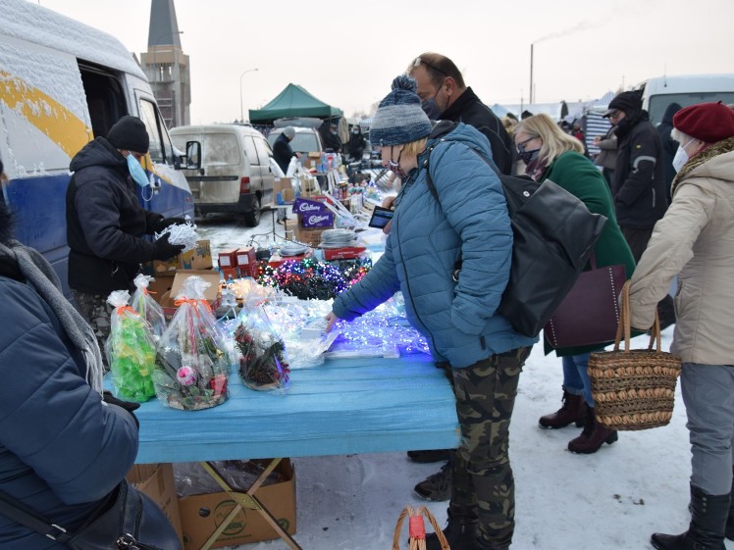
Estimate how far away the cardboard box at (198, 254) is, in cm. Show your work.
Edge pixels: (179, 257), (212, 257)
Physical size ~ 21.1 cm
Size in pixels = 212 - 179 = 33 px
Focal length ~ 540 px
Depth = focal length * physical size / size in pixels = 540 * 21.1 / 33 = 345.3 cm
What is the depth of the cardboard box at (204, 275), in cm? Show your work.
Edge pixels: (171, 286), (219, 286)
Physical size ~ 26.0 cm
Size in pixels = 219 - 171 = 48 px
Depth = focal length * physical size / size in pixels = 540 * 26.0 / 48 = 292.5 cm
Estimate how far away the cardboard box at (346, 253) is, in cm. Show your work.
Edge pixels: (322, 254), (365, 251)
Physical size ~ 31.2 cm
Size in pixels = sqrt((365 - 322)**2 + (254 - 251)**2) = 43 px
Depth = focal length * physical size / size in pixels = 540 * 31.2 / 43 = 391.8 cm
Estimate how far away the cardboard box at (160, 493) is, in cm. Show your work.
Edge pixels: (127, 475), (182, 540)
Physical size ~ 35.1 cm
Size in pixels = sqrt((182 - 127)**2 + (540 - 475)**2) = 85 px
Depth = focal length * physical size / size in pixels = 540 * 35.1 / 85 = 223.0 cm
